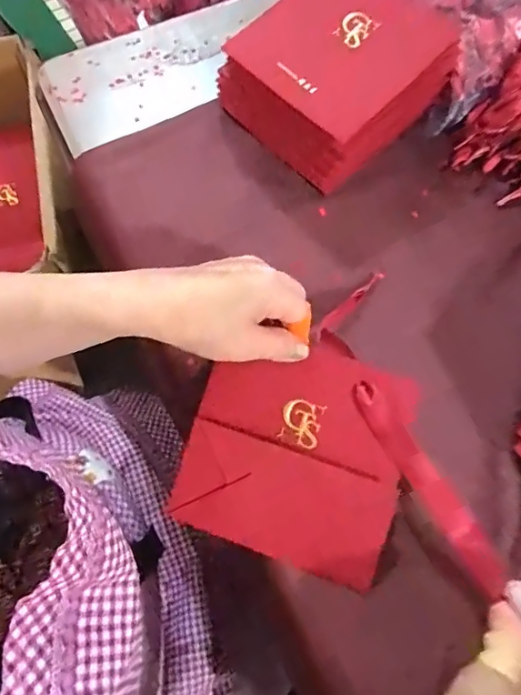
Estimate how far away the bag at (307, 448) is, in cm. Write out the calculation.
Edge pixels: (330, 336), (255, 552)
Actual size ≈ 15.6 cm
Size in the image = √((330 - 255)² + (552 - 336)²) = 229 px
Focal length ≈ 520 px
Distance = focal length · actual size / size in the image = 520 · 15.6 / 229 = 35.4 cm
